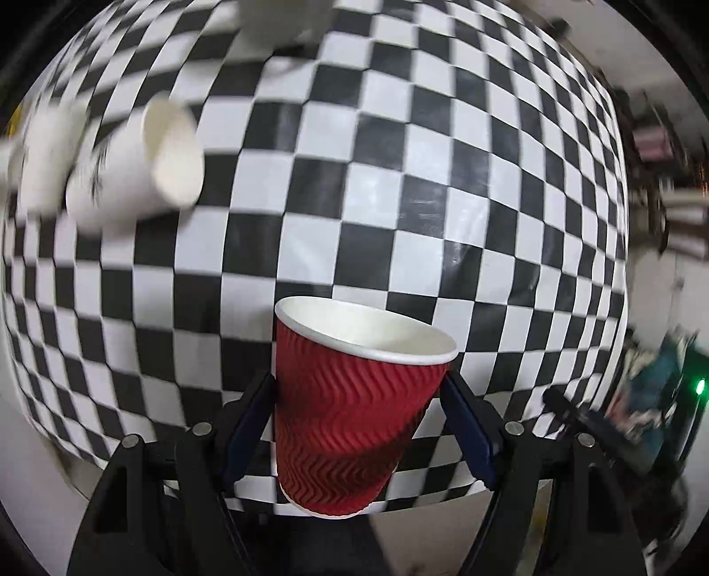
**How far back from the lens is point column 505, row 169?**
19.7 centimeters.

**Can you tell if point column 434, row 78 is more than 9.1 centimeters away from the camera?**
Yep.

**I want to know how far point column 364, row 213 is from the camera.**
18.1 centimeters.

